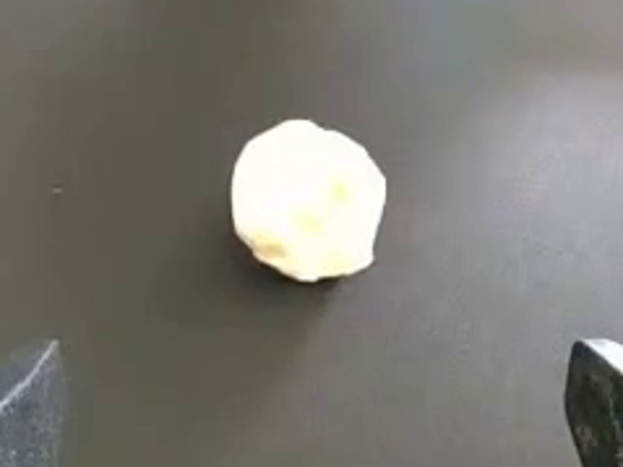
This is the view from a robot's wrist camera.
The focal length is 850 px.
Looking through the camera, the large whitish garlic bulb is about 17.2 centimeters away.
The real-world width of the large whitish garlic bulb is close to 3.2 centimeters.
